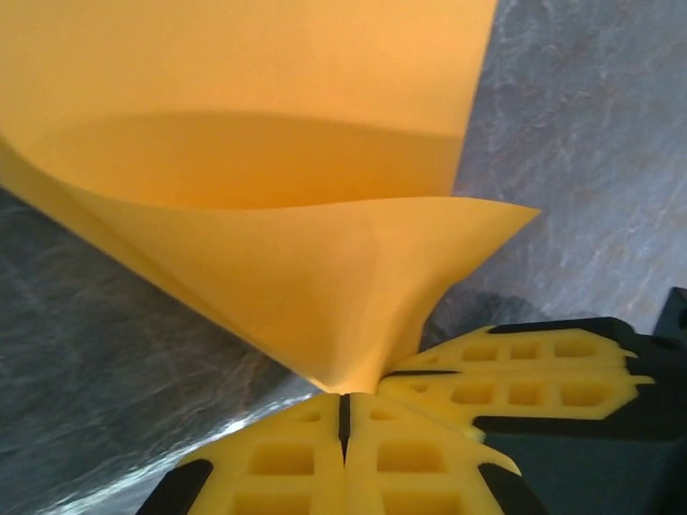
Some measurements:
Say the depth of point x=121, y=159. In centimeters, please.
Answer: 6.3 centimeters
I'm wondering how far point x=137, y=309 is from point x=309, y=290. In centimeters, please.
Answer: 3.5 centimeters
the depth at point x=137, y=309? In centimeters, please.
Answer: 7.3 centimeters
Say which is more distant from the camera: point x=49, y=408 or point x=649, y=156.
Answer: Point x=649, y=156
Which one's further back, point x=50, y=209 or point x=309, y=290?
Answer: Point x=309, y=290
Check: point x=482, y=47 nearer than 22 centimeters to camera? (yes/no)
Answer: Yes
